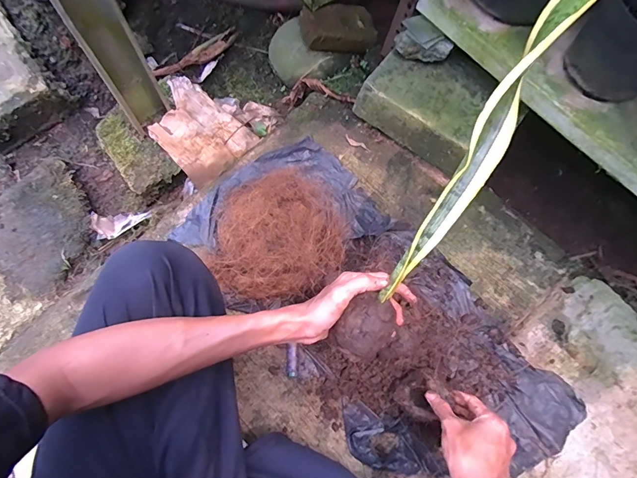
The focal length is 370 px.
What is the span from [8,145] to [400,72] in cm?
80.2

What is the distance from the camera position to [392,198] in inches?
27.91

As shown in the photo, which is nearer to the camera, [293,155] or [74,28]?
[74,28]

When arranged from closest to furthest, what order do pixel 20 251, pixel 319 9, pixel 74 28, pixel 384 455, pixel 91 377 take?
1. pixel 91 377
2. pixel 74 28
3. pixel 384 455
4. pixel 20 251
5. pixel 319 9

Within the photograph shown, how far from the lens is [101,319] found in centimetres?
36.7

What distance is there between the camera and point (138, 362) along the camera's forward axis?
339mm

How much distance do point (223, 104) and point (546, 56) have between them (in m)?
0.60

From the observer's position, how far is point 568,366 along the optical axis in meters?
0.66

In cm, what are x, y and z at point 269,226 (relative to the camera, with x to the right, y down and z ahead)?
(-7.2, -1.7, 53.0)

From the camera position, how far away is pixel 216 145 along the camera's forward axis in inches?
28.18

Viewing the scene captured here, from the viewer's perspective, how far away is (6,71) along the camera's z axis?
2.384ft

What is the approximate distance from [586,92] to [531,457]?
0.56 m

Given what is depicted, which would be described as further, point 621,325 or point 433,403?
point 621,325

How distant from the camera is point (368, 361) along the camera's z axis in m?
0.58

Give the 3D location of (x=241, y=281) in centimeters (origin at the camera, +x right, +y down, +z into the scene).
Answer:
(-11.7, 6.3, 54.7)

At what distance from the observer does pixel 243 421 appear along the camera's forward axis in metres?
0.57

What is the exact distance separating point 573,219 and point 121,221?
944 mm

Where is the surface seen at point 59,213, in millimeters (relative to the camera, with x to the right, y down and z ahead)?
(-491, -49, 659)

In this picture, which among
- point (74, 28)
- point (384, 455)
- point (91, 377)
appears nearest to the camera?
point (91, 377)

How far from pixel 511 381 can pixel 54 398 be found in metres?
0.63

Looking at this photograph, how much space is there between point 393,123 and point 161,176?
44.8cm

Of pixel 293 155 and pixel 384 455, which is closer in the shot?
pixel 384 455

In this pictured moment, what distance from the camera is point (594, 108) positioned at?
0.62 m
